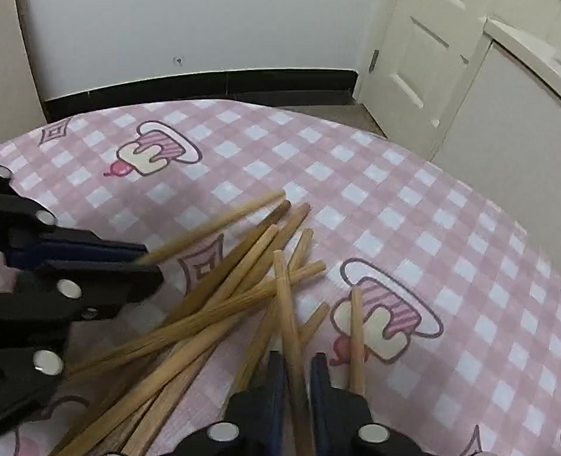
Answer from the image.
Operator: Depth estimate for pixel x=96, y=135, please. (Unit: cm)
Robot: 20.7 cm, roughly.
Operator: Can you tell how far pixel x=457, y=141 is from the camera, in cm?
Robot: Approximately 43.0 cm.
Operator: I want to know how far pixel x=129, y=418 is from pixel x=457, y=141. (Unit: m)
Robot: Close to 0.467 m.
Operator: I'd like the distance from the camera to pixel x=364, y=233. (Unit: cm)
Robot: Depth: 17.9 cm.
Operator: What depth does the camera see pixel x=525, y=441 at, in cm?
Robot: I'd say 11.6 cm.
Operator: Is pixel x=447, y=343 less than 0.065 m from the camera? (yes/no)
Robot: No.
